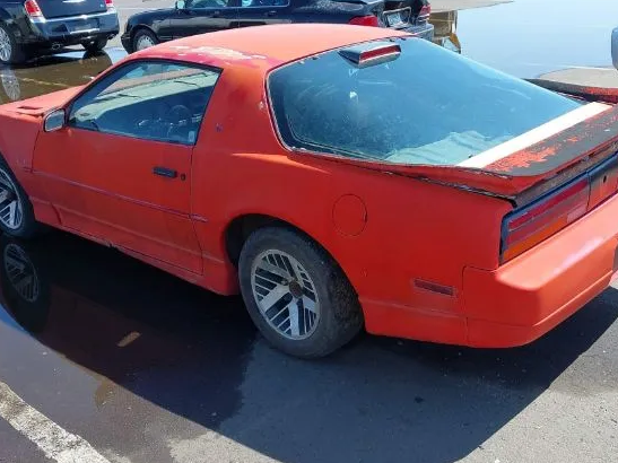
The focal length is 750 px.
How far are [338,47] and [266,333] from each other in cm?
153

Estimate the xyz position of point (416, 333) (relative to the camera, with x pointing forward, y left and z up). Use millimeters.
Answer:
(3188, -460, -438)

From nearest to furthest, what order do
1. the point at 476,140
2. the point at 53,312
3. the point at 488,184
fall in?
the point at 488,184 → the point at 476,140 → the point at 53,312

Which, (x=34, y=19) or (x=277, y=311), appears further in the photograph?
(x=34, y=19)

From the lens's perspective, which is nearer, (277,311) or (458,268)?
(458,268)

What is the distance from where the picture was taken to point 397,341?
3.81m

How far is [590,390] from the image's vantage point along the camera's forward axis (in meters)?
3.31

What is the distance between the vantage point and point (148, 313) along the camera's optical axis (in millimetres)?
4293

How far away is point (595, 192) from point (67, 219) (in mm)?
3186

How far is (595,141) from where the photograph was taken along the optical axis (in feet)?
10.6

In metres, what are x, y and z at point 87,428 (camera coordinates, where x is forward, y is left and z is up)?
(3.32, 0.97, -0.87)

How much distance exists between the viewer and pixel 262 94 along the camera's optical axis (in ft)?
11.7

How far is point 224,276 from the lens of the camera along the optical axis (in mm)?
3849

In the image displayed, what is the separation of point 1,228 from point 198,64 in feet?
8.00

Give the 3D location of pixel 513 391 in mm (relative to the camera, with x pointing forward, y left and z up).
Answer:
(3344, -922, -721)

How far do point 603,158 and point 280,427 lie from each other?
1878 millimetres

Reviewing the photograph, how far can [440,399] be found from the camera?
332 cm

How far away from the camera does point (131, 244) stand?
14.2 feet

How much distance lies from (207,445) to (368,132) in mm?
1544

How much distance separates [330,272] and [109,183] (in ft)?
5.30

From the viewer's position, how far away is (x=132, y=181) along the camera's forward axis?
4.12m

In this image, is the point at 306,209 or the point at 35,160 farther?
the point at 35,160

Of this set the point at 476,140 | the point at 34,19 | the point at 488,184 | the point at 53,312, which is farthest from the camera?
the point at 34,19
